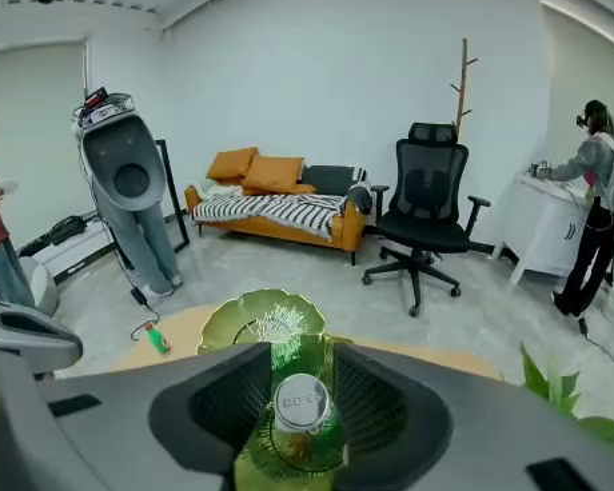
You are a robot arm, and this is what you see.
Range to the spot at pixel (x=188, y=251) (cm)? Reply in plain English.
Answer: Measured from the camera, the spot at pixel (x=188, y=251) is 181cm away.
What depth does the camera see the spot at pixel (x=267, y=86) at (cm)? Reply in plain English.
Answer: The spot at pixel (x=267, y=86) is at a depth of 171cm.
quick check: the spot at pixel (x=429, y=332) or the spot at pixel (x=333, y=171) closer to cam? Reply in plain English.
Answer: In the depth comparison of the spot at pixel (x=429, y=332) and the spot at pixel (x=333, y=171), the closer one is the spot at pixel (x=429, y=332).
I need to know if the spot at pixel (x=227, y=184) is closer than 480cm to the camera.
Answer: Yep
